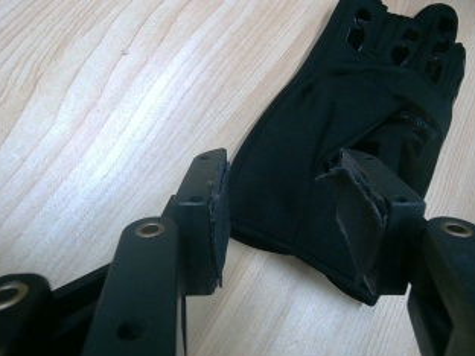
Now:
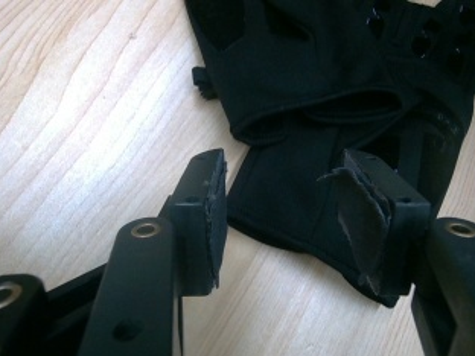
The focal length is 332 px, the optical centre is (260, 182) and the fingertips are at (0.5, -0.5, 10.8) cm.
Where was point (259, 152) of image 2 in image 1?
[245, 158]
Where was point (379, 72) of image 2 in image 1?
[360, 79]
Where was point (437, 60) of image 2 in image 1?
[416, 67]
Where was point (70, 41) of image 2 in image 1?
[66, 59]
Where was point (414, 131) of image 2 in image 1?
[393, 136]
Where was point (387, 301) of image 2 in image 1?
[368, 300]
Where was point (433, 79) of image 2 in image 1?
[411, 86]
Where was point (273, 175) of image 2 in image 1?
[257, 180]
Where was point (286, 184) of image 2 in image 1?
[270, 189]
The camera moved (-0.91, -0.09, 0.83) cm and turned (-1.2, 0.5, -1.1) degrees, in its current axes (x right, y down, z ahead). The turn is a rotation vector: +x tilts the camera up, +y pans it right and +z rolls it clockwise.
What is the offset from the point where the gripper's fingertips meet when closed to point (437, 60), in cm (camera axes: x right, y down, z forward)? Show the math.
Match in image 1: (416, 67)
Lens distortion: small
Corrected for the turn = (416, 67) rotated by (1.2, -0.5, 1.1) degrees = (416, 63)
Shift in x = 416 - 437 = -21 px
Pixels from centre = 416 - 260 = 156 px
Depth = (focal length * move right - pixels from centre * move ahead) / shift = (332 * (-0.91) - 156 * 0.83) / (-21) = (-302.12 - 129.48) / (-21) = -431.6 / (-21) = 20.6 cm
Right of the camera: about 11.2 cm
Down from the camera: about -7.7 cm
Offset = (right, down, depth) - fingertips = (11.2, -7.7, 20.6) - (0.5, -0.5, 10.8) = (10.7, -7.2, 9.8) cm
Would closing now pinch that exact spot? no
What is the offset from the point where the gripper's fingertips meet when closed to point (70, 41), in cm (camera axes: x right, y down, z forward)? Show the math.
Match in image 1: (66, 59)
Lens distortion: small
Corrected for the turn = (66, 59) rotated by (1.2, -0.5, 1.1) degrees = (63, 47)
Shift in x = 63 - 70 = -7 px, too small to triangulate
Depth by eye: about 17.2 cm
Right of the camera: about -10.0 cm
Down from the camera: about -7.4 cm
Offset = (right, down, depth) - fingertips = (-10.0, -7.4, 17.2) - (0.5, -0.5, 10.8) = (-10.5, -6.9, 6.4) cm
Would closing now pinch that exact spot? no
